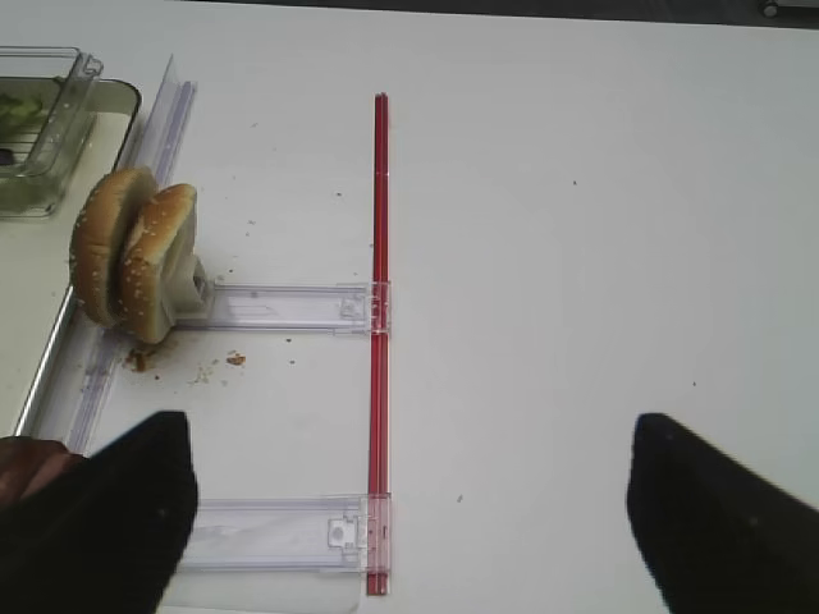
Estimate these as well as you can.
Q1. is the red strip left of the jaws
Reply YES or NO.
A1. YES.

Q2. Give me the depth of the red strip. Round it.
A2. 37 centimeters.

